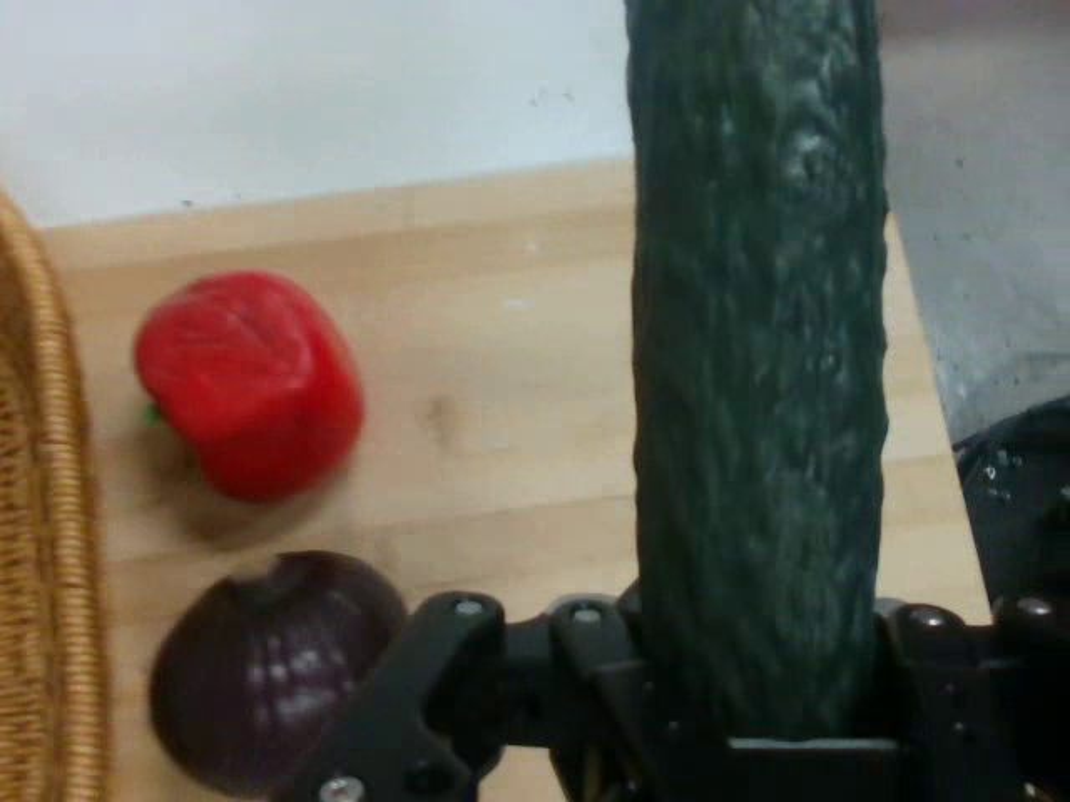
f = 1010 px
1. I'm about to grab the red pepper at pixel column 251, row 385. How wide is it?
About 2.5 inches.
2. How far into the scene is the dark purple onion at pixel column 276, row 670, counting from the camera?
About 11.7 inches.
3. Which one is deeper in the image, the red pepper at pixel column 251, row 385 or the cucumber at pixel column 754, row 368?
The red pepper.
